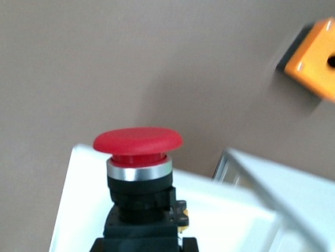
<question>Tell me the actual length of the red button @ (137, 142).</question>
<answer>1.5 inches</answer>
